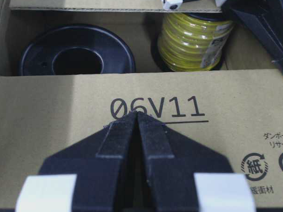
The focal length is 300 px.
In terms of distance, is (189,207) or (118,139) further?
(118,139)

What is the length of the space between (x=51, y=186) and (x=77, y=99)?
105 mm

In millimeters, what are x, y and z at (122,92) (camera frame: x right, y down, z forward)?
(-12, -8, 184)

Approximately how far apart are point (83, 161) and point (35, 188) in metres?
0.017

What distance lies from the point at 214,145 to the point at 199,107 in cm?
2.6

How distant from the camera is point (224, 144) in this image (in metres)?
0.169

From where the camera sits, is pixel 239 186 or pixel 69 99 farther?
pixel 69 99

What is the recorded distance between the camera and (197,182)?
0.265 feet

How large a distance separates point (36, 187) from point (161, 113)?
0.107 meters

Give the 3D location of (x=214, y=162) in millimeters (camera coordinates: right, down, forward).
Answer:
(22, 17, 91)

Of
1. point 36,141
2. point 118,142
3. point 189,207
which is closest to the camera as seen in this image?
point 189,207

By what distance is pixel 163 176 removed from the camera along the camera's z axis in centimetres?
8.4

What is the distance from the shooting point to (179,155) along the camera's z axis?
9.6 centimetres

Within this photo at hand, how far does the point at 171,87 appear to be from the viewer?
0.619 feet

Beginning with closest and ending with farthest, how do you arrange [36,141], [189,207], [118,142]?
[189,207], [118,142], [36,141]

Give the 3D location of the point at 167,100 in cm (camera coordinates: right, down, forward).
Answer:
(1.6, -0.3, 18.3)

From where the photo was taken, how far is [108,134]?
0.118 m

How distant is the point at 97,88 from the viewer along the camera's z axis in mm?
185

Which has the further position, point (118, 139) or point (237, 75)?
point (237, 75)

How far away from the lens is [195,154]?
9.7cm

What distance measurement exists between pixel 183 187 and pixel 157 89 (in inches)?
4.42

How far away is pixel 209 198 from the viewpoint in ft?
0.253

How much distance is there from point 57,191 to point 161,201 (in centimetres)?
2.7
